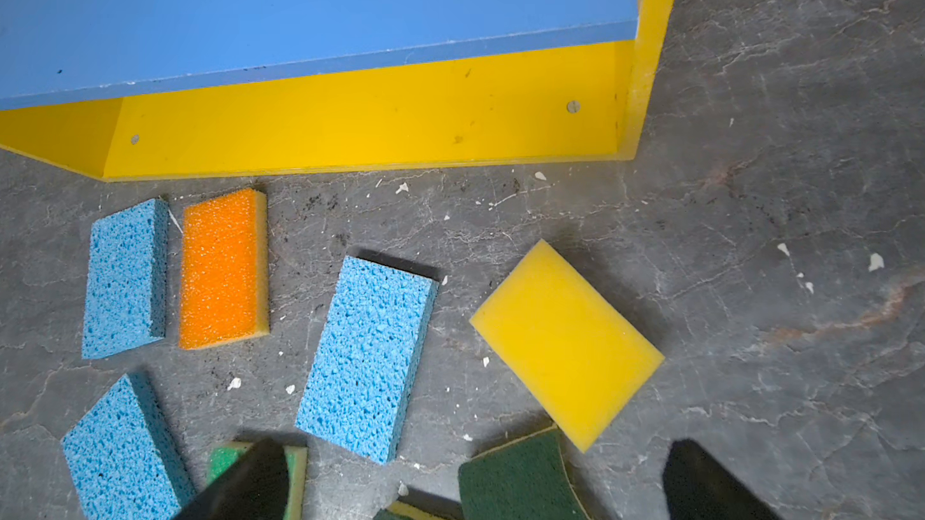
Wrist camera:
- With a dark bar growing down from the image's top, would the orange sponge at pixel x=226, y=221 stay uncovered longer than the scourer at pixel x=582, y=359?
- No.
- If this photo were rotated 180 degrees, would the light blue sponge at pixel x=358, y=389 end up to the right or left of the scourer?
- Right.
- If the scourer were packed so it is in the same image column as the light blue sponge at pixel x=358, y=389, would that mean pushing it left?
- Yes.
